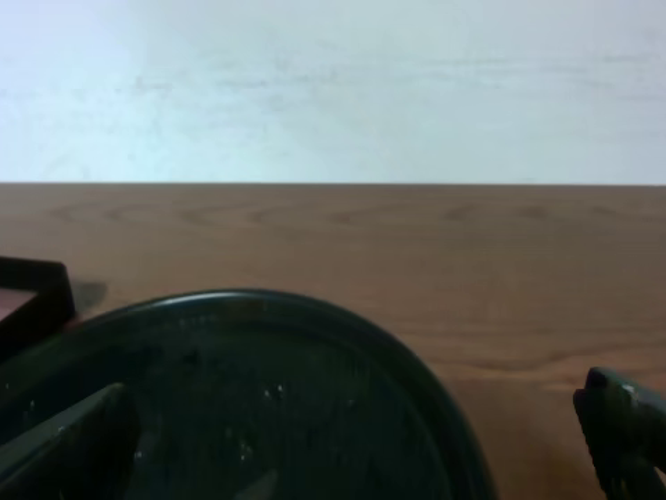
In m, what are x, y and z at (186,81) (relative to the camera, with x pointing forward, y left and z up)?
(0.592, 0.191, 0.221)

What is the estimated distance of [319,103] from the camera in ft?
1.865

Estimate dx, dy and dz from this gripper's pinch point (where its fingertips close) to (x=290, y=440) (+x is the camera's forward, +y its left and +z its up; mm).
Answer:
(180, 28, -82)

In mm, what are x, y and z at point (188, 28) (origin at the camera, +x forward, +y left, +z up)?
(559, 180, 275)

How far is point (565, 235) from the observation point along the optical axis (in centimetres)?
45.3

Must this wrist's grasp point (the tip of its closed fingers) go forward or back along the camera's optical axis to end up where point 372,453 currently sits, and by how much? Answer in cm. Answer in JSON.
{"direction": "forward", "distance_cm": 16.8}

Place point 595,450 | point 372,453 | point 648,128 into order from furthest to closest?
1. point 648,128
2. point 372,453
3. point 595,450

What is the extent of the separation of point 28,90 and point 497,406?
73.3 centimetres

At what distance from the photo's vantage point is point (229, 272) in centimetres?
45.0

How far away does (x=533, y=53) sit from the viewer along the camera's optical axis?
488 mm

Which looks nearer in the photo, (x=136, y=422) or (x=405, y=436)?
(x=136, y=422)

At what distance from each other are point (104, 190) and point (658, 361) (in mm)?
689

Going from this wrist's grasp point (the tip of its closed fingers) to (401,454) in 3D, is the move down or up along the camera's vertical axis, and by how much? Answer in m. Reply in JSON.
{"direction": "down", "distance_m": 0.084}

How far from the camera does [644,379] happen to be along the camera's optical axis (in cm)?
29.2

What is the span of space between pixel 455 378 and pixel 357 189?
0.337 metres

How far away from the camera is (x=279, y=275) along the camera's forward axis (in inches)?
17.20

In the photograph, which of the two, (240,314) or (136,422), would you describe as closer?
(136,422)

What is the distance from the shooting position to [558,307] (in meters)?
0.360

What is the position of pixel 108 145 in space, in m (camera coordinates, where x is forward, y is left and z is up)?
(0.667, 0.329, 0.154)

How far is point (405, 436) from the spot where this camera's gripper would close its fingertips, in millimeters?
195

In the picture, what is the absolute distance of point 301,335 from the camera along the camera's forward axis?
1.143 feet

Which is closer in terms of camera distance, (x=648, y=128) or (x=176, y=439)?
(x=176, y=439)

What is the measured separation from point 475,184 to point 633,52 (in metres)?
0.216

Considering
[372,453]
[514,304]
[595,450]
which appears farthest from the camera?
[514,304]

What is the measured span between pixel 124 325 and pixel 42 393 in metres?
0.072

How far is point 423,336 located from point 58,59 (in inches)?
24.20

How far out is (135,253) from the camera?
0.500 metres
